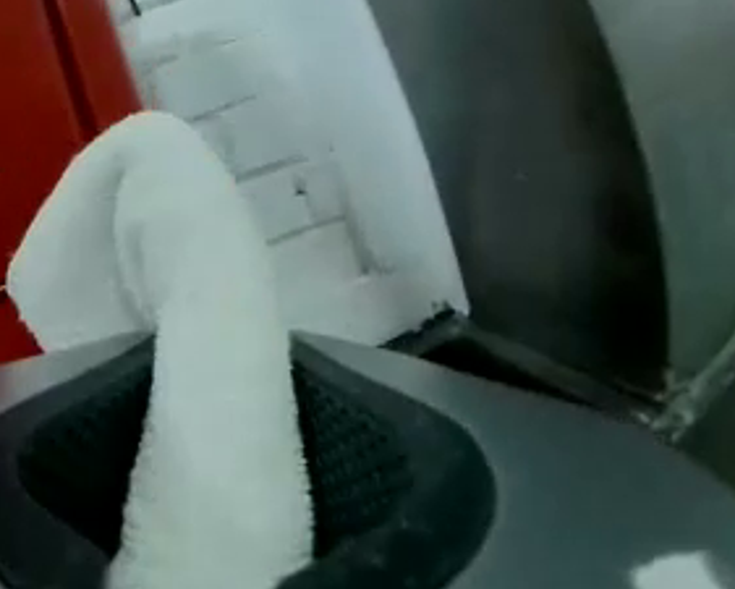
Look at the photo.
Query: ok so the point at x=542, y=179 and the point at x=69, y=189, which one is further away from the camera in this shot
(A) the point at x=542, y=179
(B) the point at x=69, y=189
Result: A
Query: ok so the point at x=221, y=147 and the point at x=3, y=226, which one is further away from the camera in this shot
(A) the point at x=221, y=147
(B) the point at x=3, y=226
Result: A
Query: ok so the point at x=173, y=69 and the point at x=461, y=27, which one is further away from the camera in this shot
(A) the point at x=173, y=69
(B) the point at x=461, y=27
Result: A
Query: Guess how far the point at x=95, y=210 is from the lens.
(A) 0.091m
(B) 0.194m
Result: A
Query: Find the distance between the point at x=221, y=147 and the point at x=69, y=189.
(A) 0.170m
(B) 0.398m
(C) 0.609m
(D) 0.260m
Result: D
